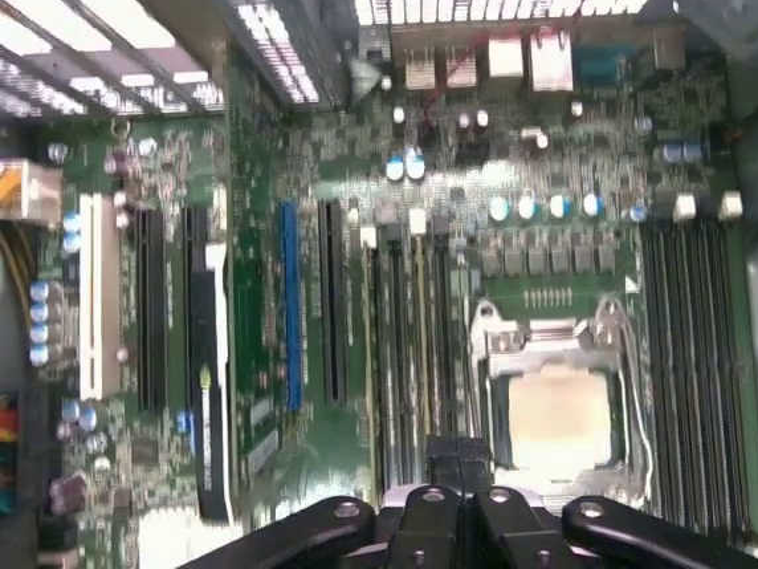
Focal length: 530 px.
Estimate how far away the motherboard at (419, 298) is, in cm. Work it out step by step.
Real size: about 31.5 cm
Endpoints: (33, 318), (744, 283)
Size in pixels = sqrt((744 - 33)^2 + (318 - 283)^2) = 712 px
Depth = focal length * real size / size in pixels = 530 * 31.5 / 712 = 23.4 cm
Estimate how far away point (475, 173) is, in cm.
24.0
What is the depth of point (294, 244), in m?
0.235
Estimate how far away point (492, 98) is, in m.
0.239
